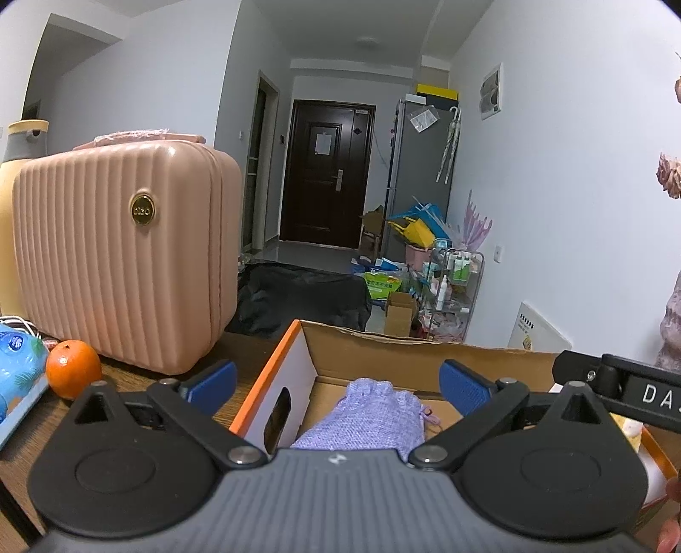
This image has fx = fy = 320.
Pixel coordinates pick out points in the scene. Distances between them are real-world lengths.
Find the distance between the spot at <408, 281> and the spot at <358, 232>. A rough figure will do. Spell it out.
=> two hundred twenty-nine centimetres
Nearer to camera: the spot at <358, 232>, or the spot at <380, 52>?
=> the spot at <380, 52>
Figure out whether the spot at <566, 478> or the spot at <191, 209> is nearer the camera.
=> the spot at <566, 478>
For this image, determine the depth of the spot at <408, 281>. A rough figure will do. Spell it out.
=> two hundred forty-eight centimetres
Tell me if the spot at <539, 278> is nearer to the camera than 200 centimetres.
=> yes
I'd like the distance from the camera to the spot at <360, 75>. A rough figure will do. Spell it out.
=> three hundred seventy-six centimetres
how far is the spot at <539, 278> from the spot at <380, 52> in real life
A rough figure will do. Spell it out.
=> three hundred fifty-three centimetres
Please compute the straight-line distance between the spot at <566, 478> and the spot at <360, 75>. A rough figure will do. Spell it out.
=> four hundred seventy-six centimetres
